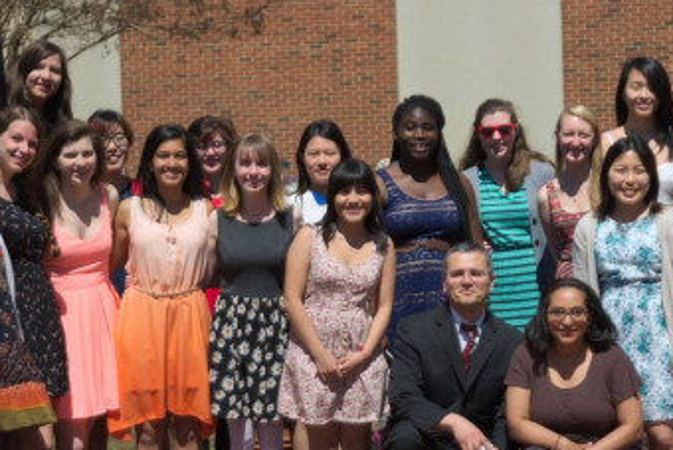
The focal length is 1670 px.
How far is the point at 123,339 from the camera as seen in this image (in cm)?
750

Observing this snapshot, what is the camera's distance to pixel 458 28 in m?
27.5

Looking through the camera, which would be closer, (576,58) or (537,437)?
(537,437)

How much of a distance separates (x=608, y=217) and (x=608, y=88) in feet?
65.1

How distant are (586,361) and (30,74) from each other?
9.34ft

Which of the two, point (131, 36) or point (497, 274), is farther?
point (131, 36)

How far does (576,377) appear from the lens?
7333 mm

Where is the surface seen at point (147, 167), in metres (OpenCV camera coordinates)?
(-0.86, -0.26, 7.65)

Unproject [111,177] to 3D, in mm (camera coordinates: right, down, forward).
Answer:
(-1117, -237, 8403)

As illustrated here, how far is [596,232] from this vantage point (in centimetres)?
754

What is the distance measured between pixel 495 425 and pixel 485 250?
0.81 m

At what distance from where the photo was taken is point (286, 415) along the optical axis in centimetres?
752

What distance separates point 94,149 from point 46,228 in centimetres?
50

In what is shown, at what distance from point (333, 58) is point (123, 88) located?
12.3ft

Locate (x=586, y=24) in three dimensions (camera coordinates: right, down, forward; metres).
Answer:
(4.08, -3.27, 27.02)

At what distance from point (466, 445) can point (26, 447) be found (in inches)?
73.8

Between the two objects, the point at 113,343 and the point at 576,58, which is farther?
the point at 576,58

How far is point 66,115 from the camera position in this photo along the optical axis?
25.6 feet

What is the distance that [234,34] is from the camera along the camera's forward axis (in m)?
24.3

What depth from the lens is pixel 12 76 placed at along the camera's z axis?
788cm

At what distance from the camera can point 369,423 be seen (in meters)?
7.52
